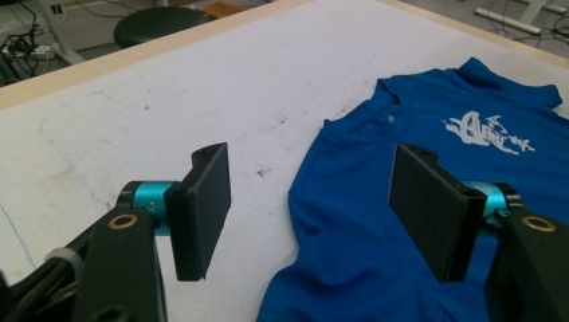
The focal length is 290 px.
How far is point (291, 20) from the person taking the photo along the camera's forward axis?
500 millimetres

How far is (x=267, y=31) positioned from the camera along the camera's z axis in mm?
467

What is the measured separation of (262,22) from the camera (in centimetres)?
48.9

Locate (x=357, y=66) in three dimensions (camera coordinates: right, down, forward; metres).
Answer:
(0.103, -0.134, 0.412)

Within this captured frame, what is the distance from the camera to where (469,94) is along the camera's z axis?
37.2 cm

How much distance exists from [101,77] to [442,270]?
404 mm

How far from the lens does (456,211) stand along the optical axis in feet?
0.242

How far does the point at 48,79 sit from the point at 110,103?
9.6cm

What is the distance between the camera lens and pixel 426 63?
43.3 cm

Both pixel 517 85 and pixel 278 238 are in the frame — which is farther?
pixel 517 85

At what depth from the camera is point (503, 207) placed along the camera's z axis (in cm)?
7.7

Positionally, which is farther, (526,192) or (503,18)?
(503,18)

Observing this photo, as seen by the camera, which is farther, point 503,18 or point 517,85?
point 503,18

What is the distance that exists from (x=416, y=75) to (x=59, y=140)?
41.4cm

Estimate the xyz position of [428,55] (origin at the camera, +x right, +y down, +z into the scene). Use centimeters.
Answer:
(22.5, -16.4, 45.1)

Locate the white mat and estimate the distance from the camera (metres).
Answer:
(201, 86), 0.355 metres

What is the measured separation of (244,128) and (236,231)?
0.121 metres

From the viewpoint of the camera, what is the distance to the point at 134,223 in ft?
0.220
